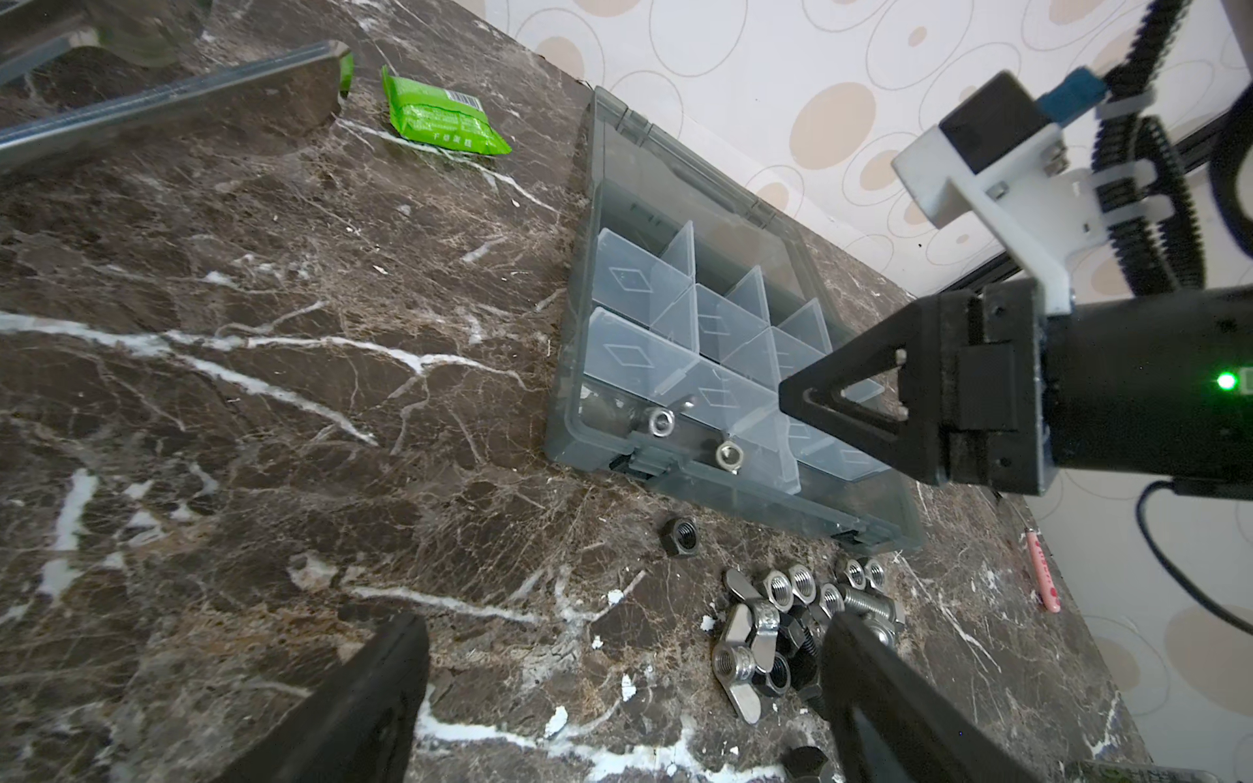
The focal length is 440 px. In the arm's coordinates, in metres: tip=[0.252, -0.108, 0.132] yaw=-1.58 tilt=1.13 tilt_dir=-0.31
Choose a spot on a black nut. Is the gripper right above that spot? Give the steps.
Black nut: at (680, 539)
Where the gripper would land: (458, 674)
Gap right in the picture ≈ 0.121 m
Gap up in the picture ≈ 0.068 m
Picture right, in the arm's axes = (cos(yaw), sin(yaw)) = (cos(-1.58), sin(-1.58)) = (-0.009, -1.000)
Picture up, in the arm's axes = (-sin(yaw), cos(yaw)) = (1.000, -0.009)
Move = gap right × picture right + gap up × picture up = 0.121 × (-0.009, -1.000) + 0.068 × (1.000, -0.009) = (0.067, -0.122) m
New position = tip + move = (0.252, -0.108) + (0.067, -0.122) = (0.319, -0.230) m
Length of the move = √(0.067² + (-0.122)²) = 0.139 m
Lined up (within 0.02 m)? 0.139 ≥ 0.02, so no
